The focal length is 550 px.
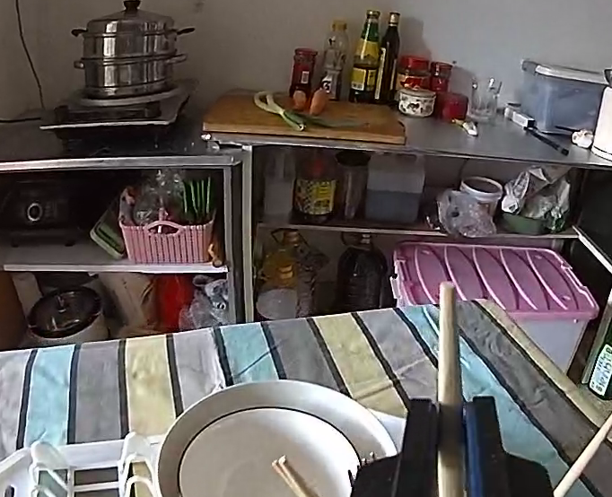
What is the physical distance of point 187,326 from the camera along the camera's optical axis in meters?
1.52

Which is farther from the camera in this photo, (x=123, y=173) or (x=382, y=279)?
(x=382, y=279)

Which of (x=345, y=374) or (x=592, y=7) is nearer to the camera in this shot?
(x=345, y=374)

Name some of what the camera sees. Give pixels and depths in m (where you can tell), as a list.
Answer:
- bowl [261, 458]
- striped table [6, 382]: 0.482 m

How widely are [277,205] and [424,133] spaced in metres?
0.47

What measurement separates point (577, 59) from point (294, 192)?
951mm

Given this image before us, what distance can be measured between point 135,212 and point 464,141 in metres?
0.78

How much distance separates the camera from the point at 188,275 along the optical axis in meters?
1.50

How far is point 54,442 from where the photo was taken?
1.394ft

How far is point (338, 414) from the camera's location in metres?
0.37

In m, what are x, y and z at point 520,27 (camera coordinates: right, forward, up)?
(0.597, 1.447, 0.664)

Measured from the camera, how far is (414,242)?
1.61 meters

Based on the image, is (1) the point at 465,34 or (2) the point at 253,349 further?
(1) the point at 465,34

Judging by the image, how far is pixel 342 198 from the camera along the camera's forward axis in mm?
1566

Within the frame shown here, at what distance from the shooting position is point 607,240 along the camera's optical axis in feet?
4.77

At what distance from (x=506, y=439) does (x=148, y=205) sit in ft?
3.27

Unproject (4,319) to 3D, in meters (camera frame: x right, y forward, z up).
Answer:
(-0.864, 1.378, -0.181)

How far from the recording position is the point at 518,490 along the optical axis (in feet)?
0.27
